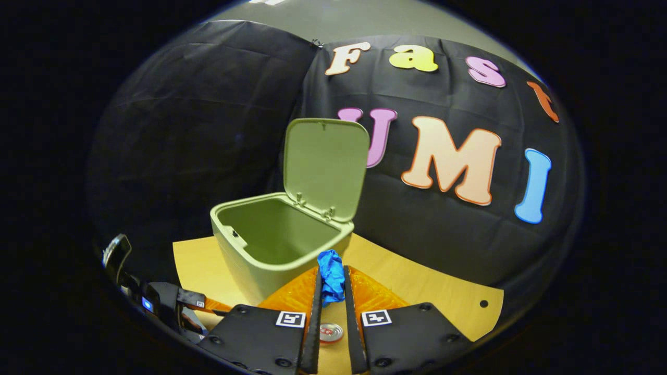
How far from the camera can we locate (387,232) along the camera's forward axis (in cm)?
69.8

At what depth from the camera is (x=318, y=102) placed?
34.84 inches

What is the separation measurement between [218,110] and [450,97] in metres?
1.10

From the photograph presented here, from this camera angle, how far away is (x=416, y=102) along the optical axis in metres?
0.52

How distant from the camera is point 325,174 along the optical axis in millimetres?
304

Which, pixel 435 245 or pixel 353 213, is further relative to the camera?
pixel 435 245

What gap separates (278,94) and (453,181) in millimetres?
1031

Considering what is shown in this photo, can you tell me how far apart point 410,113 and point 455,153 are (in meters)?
0.26

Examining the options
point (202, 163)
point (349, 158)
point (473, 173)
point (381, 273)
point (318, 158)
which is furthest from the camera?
point (202, 163)

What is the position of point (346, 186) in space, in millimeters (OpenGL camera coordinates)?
(23, 10, -283)

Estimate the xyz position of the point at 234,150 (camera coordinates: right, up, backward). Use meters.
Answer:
(-0.519, 0.248, -0.737)

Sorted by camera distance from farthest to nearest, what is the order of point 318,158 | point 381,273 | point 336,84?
point 336,84
point 381,273
point 318,158

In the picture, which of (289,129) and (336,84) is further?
(336,84)

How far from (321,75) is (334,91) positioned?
236 mm

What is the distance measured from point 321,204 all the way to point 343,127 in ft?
0.56

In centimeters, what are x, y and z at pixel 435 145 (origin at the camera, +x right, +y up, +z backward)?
(37.9, 19.6, -50.5)

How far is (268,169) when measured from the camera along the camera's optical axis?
35.33 inches

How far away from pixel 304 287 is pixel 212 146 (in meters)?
0.89

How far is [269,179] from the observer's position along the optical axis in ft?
3.01

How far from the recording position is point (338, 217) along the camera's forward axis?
1.021ft

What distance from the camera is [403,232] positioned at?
0.64 metres

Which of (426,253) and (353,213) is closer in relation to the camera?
(353,213)

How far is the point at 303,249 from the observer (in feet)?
1.29
